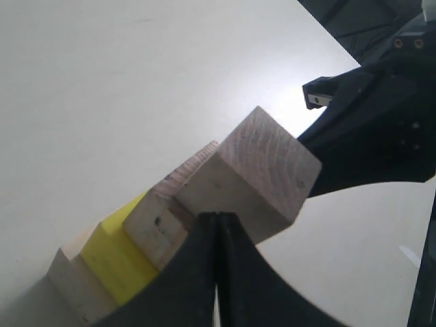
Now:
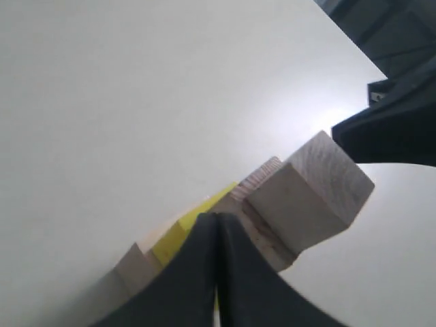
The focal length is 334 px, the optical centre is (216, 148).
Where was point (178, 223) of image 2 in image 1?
[100, 225]
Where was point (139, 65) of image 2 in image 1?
[77, 41]
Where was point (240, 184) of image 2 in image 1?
[166, 178]
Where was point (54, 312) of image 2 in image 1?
out of view
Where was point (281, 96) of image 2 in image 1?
[240, 74]
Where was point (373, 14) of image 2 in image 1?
out of view
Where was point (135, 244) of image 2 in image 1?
[59, 250]
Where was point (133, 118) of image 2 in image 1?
[70, 102]
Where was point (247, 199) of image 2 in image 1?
[175, 197]
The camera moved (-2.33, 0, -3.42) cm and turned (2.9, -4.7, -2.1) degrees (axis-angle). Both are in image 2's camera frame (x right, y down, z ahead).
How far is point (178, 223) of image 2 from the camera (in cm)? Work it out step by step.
Match in image 1: (100, 225)
Lens distortion: small
Corrected for the turn = (100, 225) rotated by (-2.9, 4.7, 2.1) degrees = (126, 237)
Disparity in x = 126 − 178 = -52 px
Pixels from centre = 126 − 216 = -90 px
Depth = (focal length × move right − pixels from centre × move ahead) ÷ disparity = (334 × (-2.33) − (-90) × (-3.42)) ÷ (-52) = (-778.22 − 307.8) ÷ (-52) = -1086.02 ÷ (-52) = 20.9 cm
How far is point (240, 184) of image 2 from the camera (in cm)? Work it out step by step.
Match in image 1: (166, 178)
Lens distortion: small
Corrected for the turn = (166, 178) rotated by (-2.9, 4.7, 2.1) degrees = (192, 193)
Disparity in x = 192 − 240 = -48 px
Pixels from centre = 192 − 216 = -24 px
Depth = (focal length × move right − pixels from centre × move ahead) ÷ disparity = (334 × (-2.33) − (-24) × (-3.42)) ÷ (-48) = (-778.22 − 82.08) ÷ (-48) = -860.3 ÷ (-48) = 17.9 cm
